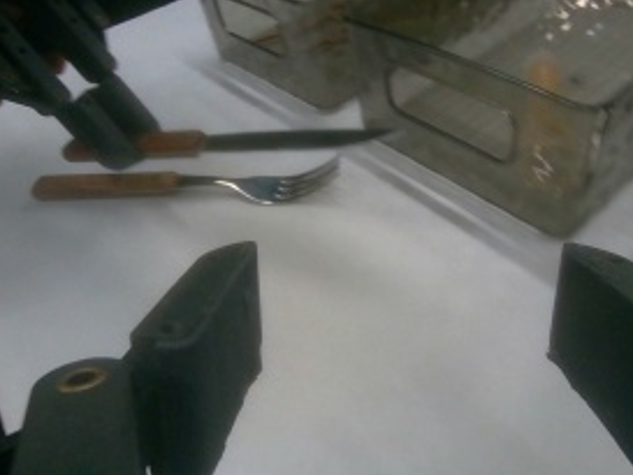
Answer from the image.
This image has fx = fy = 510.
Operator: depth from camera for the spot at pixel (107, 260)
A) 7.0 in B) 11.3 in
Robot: B
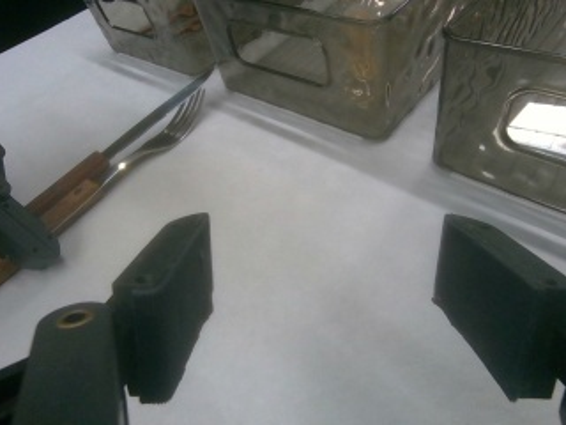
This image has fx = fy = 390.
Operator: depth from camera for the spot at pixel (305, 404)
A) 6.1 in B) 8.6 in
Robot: A
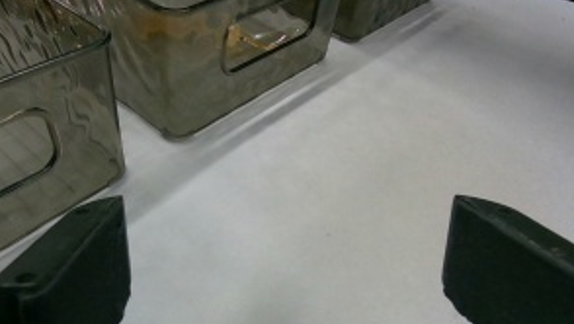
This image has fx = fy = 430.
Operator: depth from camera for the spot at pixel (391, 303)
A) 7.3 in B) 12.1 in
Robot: A
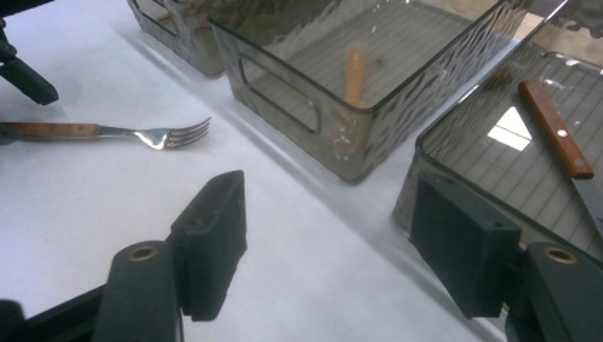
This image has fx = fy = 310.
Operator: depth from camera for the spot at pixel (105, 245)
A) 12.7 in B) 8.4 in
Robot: B
